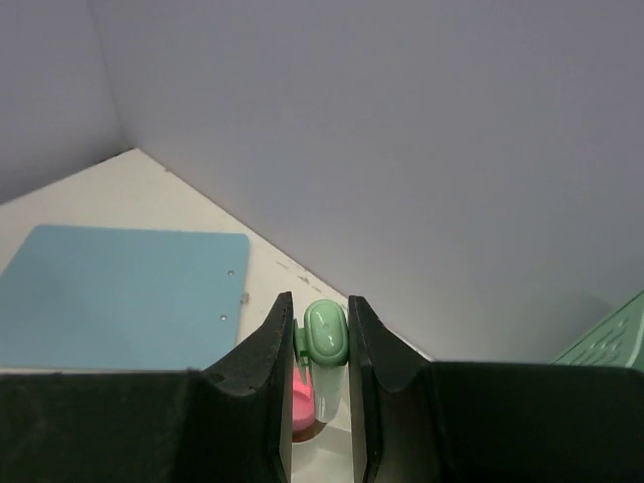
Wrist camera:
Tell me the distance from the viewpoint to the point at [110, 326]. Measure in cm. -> The depth is 48 centimetres.
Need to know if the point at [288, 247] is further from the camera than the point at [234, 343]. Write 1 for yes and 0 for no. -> 1
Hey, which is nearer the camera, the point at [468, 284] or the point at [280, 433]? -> It's the point at [280, 433].
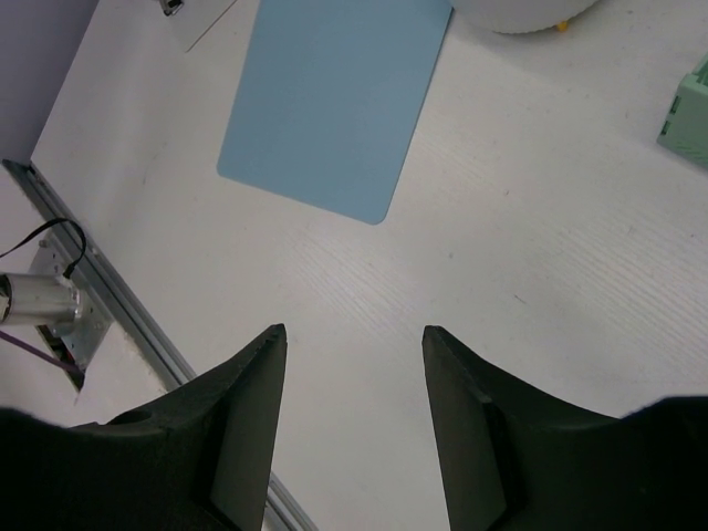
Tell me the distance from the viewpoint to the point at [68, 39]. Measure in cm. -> The depth is 64 centimetres.
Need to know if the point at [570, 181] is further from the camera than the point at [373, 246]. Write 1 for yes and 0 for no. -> 0
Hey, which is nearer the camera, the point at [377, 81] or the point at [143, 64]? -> It's the point at [377, 81].
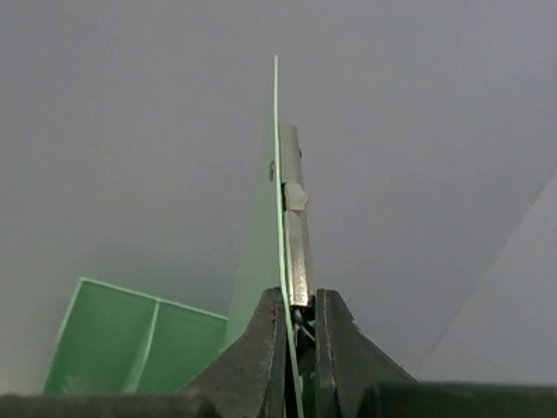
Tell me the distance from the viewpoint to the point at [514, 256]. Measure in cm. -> The depth is 63 centimetres.
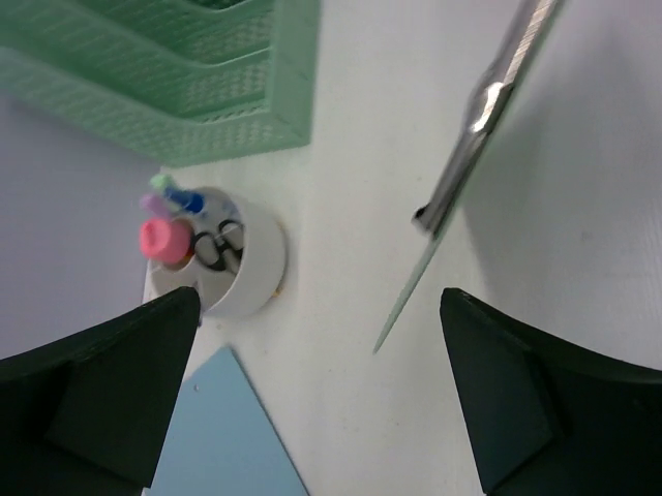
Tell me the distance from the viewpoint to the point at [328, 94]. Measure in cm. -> The depth is 52 centimetres.
